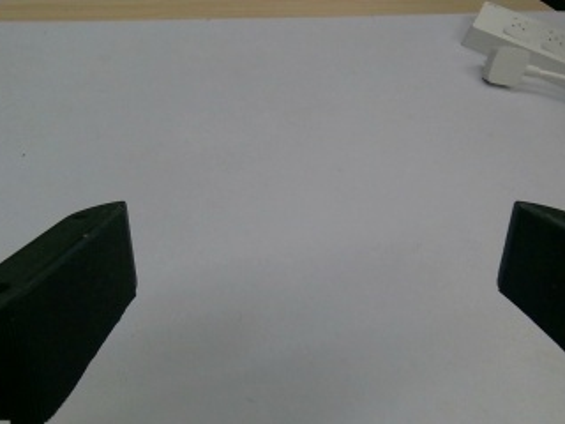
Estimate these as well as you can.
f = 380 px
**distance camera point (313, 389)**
0.190 metres from the camera.

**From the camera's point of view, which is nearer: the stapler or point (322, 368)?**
I'd need a view that shows the stapler, and this one doesn't.

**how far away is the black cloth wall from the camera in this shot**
This photo doesn't show any black cloth wall.

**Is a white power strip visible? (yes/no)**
yes

